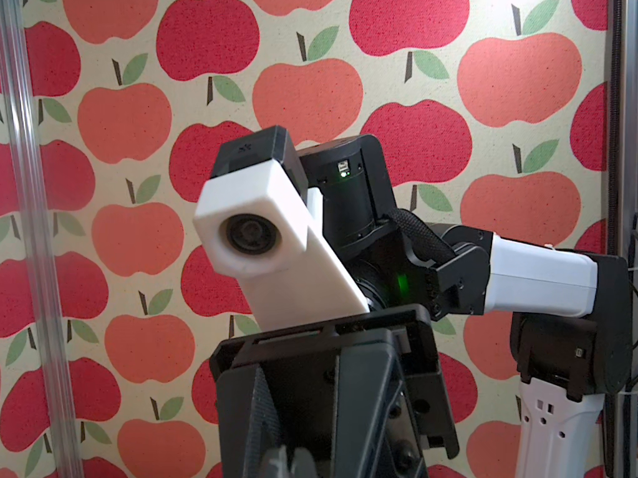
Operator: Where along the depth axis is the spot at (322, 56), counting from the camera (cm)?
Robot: roughly 72 centimeters
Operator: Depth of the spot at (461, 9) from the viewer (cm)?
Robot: roughly 70 centimeters
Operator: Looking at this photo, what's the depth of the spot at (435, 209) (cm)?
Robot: roughly 74 centimeters
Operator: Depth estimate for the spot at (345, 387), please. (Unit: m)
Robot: roughly 0.15 meters
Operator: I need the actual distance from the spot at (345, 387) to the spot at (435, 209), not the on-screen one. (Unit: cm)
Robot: roughly 63 centimeters
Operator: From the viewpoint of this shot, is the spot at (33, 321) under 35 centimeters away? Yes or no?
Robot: no
